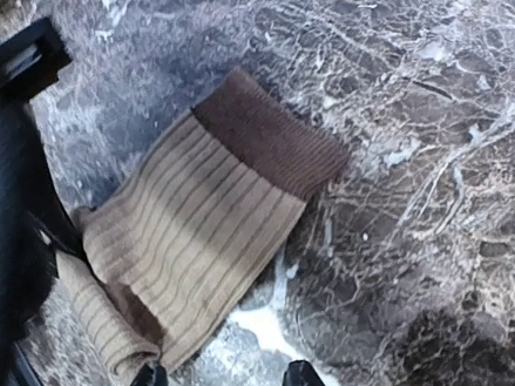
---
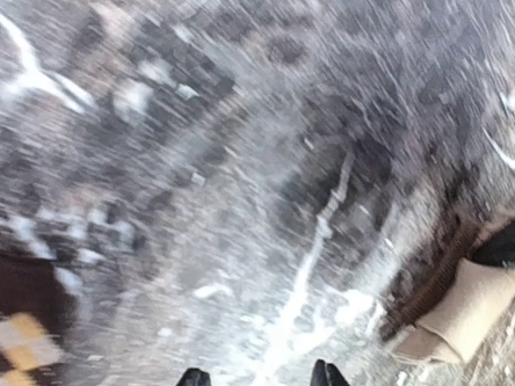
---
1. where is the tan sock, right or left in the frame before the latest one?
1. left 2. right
1. left
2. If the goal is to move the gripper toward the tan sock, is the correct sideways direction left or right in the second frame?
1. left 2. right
2. right
